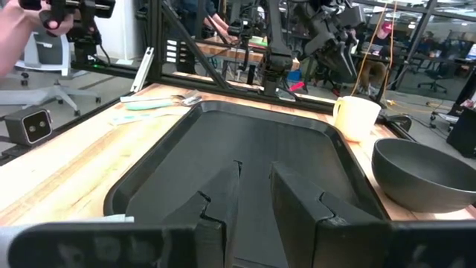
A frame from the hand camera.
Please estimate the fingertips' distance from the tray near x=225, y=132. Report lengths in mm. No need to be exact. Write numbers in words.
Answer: Four hundred seventeen millimetres.
